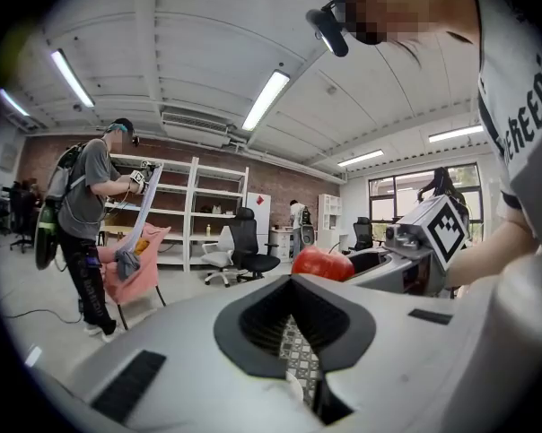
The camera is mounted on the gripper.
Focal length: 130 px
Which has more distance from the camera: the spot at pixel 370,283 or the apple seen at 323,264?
The apple seen at 323,264
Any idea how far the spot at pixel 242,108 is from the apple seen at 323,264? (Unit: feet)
Roughly 7.9 ft
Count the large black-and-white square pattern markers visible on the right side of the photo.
There is one such marker.
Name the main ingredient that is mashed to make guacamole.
Avocado
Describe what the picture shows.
A wide-angle view from a gripper shows a bright workroom with several people, shelves, office chairs and a shiny round object just beyond the gripper.
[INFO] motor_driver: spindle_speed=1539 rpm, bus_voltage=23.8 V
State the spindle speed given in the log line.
The spindle speed is 1539 rpm.
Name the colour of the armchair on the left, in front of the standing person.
Pink
